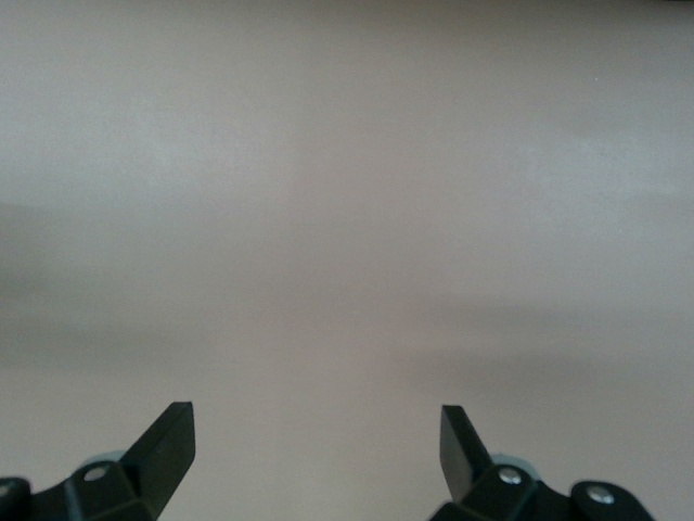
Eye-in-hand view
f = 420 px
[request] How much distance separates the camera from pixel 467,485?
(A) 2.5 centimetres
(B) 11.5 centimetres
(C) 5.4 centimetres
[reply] (B) 11.5 centimetres
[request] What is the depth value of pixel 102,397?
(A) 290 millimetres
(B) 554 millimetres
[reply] (B) 554 millimetres
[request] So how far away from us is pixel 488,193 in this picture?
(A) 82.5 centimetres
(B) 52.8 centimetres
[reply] (B) 52.8 centimetres
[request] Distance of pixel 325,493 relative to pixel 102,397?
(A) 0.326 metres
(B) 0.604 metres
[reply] (A) 0.326 metres
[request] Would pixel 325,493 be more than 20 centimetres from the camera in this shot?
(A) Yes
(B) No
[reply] (A) Yes
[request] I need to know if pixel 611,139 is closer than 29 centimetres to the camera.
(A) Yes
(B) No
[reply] (B) No
